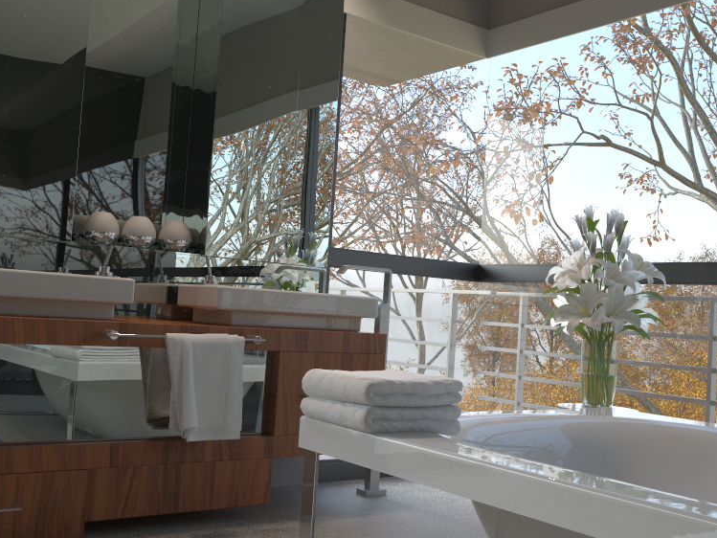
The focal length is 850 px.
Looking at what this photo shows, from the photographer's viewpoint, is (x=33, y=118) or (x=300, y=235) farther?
(x=300, y=235)

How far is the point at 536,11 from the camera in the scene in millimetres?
4265

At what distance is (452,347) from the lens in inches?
378

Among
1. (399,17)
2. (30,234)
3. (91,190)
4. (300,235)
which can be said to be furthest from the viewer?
(399,17)

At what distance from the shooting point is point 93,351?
9.29 ft

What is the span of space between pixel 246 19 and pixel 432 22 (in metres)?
1.09

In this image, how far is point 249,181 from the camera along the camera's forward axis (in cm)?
363

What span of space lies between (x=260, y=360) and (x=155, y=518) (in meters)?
0.68

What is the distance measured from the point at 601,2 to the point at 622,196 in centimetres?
224

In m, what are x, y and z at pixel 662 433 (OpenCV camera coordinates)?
(0.95, 0.51, 2.63)

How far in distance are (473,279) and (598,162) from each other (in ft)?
7.34

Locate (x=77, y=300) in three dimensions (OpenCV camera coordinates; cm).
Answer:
(-93, 10, 282)

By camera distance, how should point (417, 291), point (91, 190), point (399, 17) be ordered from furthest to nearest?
point (417, 291) → point (399, 17) → point (91, 190)

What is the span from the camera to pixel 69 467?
2.73m

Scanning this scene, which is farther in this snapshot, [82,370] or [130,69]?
[130,69]

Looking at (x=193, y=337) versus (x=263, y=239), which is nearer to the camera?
(x=193, y=337)

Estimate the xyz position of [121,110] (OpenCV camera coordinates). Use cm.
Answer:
(-99, -66, 354)

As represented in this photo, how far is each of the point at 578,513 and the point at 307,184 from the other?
8.31 feet

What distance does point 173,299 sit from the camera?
3.45 metres

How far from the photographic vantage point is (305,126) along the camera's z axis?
151 inches

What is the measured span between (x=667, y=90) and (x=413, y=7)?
252 centimetres

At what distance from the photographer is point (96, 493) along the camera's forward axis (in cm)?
279

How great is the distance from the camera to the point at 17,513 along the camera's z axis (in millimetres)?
2641
